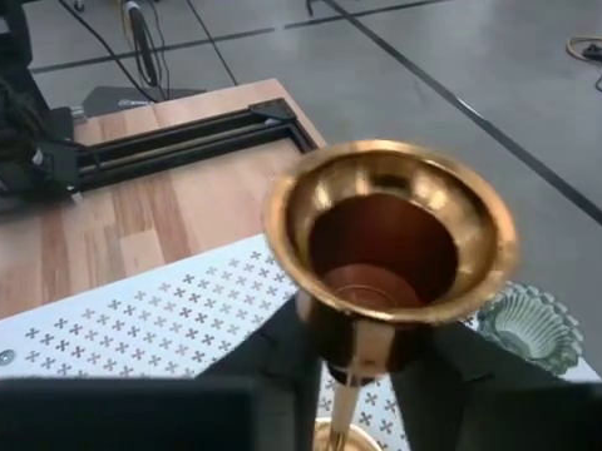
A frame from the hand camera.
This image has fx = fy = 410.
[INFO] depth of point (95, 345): 248 mm.
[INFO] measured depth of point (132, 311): 264 mm.
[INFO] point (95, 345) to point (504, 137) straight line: 2224 mm.
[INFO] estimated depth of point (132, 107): 1737 mm.
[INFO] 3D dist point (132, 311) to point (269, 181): 338 mm.
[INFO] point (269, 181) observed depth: 574 mm.
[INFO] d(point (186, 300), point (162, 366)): 46 mm.
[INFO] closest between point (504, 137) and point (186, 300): Point (186, 300).
